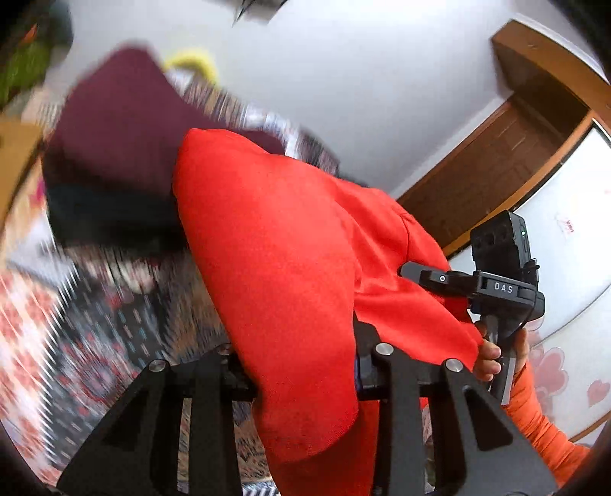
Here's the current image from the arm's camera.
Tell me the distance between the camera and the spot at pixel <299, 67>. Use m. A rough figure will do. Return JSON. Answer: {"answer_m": 1.04}
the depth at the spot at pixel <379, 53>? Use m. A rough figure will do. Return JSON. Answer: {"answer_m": 1.02}
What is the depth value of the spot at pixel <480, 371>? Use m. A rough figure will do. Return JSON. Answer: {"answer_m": 0.15}
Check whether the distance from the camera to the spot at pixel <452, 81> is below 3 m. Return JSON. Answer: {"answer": true}
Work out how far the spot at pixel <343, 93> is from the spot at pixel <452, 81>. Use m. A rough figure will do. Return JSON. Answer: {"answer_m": 0.94}
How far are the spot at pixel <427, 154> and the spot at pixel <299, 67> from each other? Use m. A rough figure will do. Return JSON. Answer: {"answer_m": 1.46}
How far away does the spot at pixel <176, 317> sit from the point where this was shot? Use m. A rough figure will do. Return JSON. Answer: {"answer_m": 0.24}
